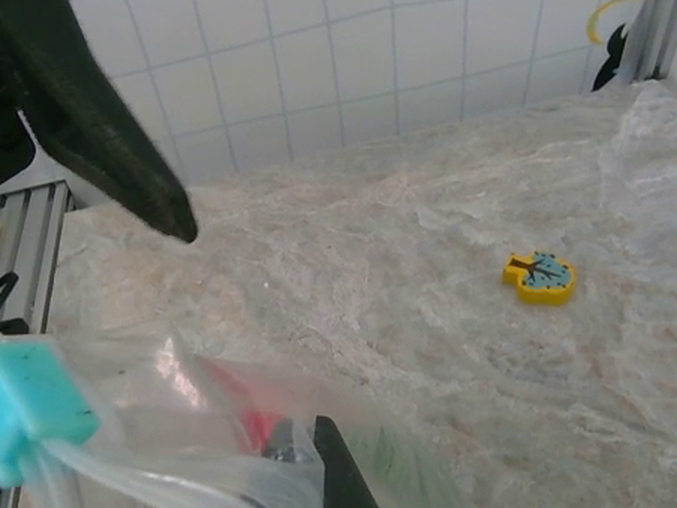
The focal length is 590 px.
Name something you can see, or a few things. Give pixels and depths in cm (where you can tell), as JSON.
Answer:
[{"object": "zipper", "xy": [184, 483]}, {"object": "table", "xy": [438, 372], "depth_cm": 45.3}]

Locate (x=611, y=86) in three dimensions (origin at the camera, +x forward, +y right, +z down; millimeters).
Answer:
(778, 353, -218)

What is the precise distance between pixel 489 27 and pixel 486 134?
127 mm

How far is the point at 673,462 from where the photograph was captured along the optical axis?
392mm

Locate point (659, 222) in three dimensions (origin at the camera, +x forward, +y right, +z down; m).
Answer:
(0.544, 0.287, -0.029)

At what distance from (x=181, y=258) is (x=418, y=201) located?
0.241 meters

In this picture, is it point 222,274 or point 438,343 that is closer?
point 438,343

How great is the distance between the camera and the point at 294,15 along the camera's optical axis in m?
0.609

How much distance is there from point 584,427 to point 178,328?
32.2 centimetres

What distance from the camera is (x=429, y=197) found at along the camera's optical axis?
598 millimetres

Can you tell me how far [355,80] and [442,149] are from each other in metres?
0.131

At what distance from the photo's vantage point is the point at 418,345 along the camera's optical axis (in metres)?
0.471

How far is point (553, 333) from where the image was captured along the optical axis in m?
0.470

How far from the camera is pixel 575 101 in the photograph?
27.38 inches

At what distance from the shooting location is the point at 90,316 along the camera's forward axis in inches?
20.41

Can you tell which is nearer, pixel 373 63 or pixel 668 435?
pixel 668 435

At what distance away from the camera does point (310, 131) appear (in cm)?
71.2

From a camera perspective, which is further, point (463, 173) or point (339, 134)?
point (339, 134)
